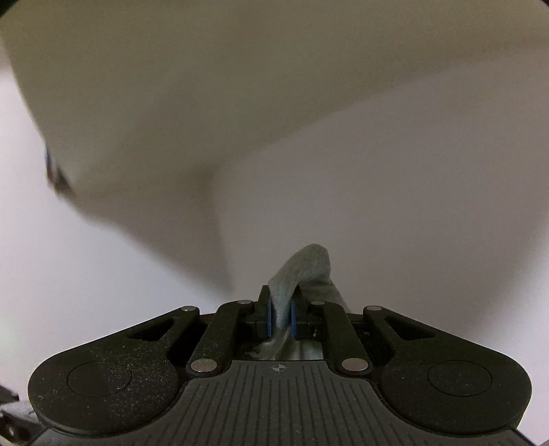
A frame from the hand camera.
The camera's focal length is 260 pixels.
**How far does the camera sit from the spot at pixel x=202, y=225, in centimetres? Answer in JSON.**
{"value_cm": 46.7}

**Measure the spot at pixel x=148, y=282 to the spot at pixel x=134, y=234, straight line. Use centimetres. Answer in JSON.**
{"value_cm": 8.9}

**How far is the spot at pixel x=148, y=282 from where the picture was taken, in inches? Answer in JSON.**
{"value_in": 15.9}

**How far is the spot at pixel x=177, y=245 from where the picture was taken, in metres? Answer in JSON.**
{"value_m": 0.440}

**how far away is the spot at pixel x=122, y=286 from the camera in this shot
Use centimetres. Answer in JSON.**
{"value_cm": 37.5}

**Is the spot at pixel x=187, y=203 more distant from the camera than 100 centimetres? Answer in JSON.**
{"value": false}

